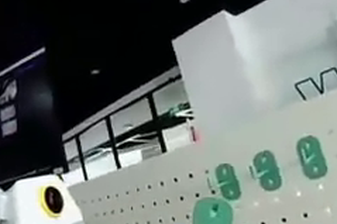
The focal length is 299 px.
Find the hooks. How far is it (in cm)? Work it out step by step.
Pixel: (267, 169)
Endpoints: (259, 152), (274, 190)
Size in pixels = √((274 − 259)² + (190 − 152)²) = 41 px
Actual size ≈ 4.6 cm
Distance from the camera = focal length × actual size ÷ size in pixels = 299 × 4.6 ÷ 41 = 33.5 cm
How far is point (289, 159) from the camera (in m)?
0.305
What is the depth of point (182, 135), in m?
4.099
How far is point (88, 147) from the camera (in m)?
5.079
